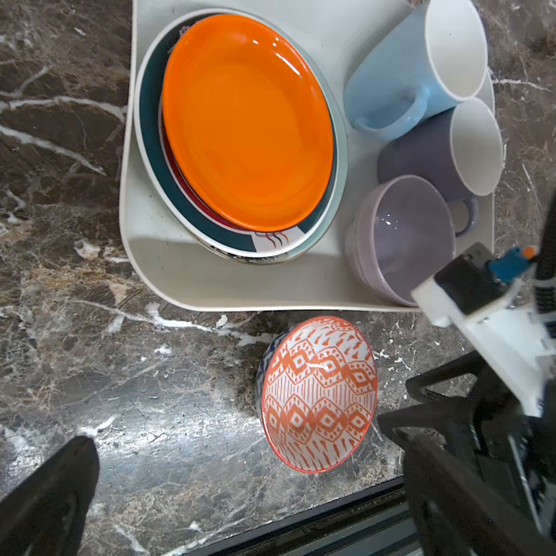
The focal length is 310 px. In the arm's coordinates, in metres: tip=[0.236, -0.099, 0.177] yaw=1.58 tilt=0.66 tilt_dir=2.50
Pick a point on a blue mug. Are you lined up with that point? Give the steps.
Blue mug: at (395, 91)
Spot straight below the gripper: (152, 355)
Gap right in the image ≈ 0.192 m
Gap up in the image ≈ 0.211 m
Image right, in the arm's axes = (cos(yaw), sin(yaw)) = (cos(1.58), sin(1.58)) = (-0.009, 1.000)
Image up, in the arm's axes = (-sin(yaw), cos(yaw)) = (-1.000, -0.009)
Move = gap right · image right + gap up · image up = 0.192 · (-0.009, 1.000) + 0.211 · (-1.000, -0.009) = (-0.213, 0.190) m
Goal = tip + move = (0.236, -0.099) + (-0.213, 0.190) = (0.023, 0.091) m
Distance to move = √((-0.213)² + 0.190²) = 0.285 m
Lined up (within 0.02 m)? 0.285 ≥ 0.02, so no
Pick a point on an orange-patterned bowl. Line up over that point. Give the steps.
Orange-patterned bowl: at (318, 392)
Spot straight below the gripper: (152, 355)
Gap right in the image ≈ 0.155 m
Gap up in the image ≈ -0.043 m
Image right, in the arm's axes = (cos(yaw), sin(yaw)) = (cos(1.58), sin(1.58)) = (-0.009, 1.000)
Image up, in the arm's axes = (-sin(yaw), cos(yaw)) = (-1.000, -0.009)
Move = gap right · image right + gap up · image up = 0.155 · (-0.009, 1.000) + (-0.043) · (-1.000, -0.009) = (0.042, 0.155) m
Goal = tip + move = (0.236, -0.099) + (0.042, 0.155) = (0.278, 0.056) m
Distance to move = √(0.042² + 0.155²) = 0.161 m
Lined up already (within 0.02 m)? 0.161 ≥ 0.02, so no
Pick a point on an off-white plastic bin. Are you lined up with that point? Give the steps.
Off-white plastic bin: at (242, 284)
Spot straight below the gripper: (152, 355)
Gap right in the image ≈ 0.079 m
Gap up in the image ≈ 0.054 m
Image right, in the arm's axes = (cos(yaw), sin(yaw)) = (cos(1.58), sin(1.58)) = (-0.009, 1.000)
Image up, in the arm's axes = (-sin(yaw), cos(yaw)) = (-1.000, -0.009)
Move = gap right · image right + gap up · image up = 0.079 · (-0.009, 1.000) + 0.054 · (-1.000, -0.009) = (-0.055, 0.079) m
Goal = tip + move = (0.236, -0.099) + (-0.055, 0.079) = (0.181, -0.020) m
Distance to move = √((-0.055)² + 0.079²) = 0.096 m
Lined up (within 0.02 m)? 0.096 ≥ 0.02, so no
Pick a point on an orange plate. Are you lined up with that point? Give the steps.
Orange plate: at (246, 121)
Spot straight below the gripper: (152, 355)
Gap right in the image ≈ 0.064 m
Gap up in the image ≈ 0.174 m
Image right, in the arm's axes = (cos(yaw), sin(yaw)) = (cos(1.58), sin(1.58)) = (-0.009, 1.000)
Image up, in the arm's axes = (-sin(yaw), cos(yaw)) = (-1.000, -0.009)
Move = gap right · image right + gap up · image up = 0.064 · (-0.009, 1.000) + 0.174 · (-1.000, -0.009) = (-0.175, 0.062) m
Goal = tip + move = (0.236, -0.099) + (-0.175, 0.062) = (0.061, -0.037) m
Distance to move = √((-0.175)² + 0.062²) = 0.186 m
Lined up (within 0.02 m)? 0.186 ≥ 0.02, so no
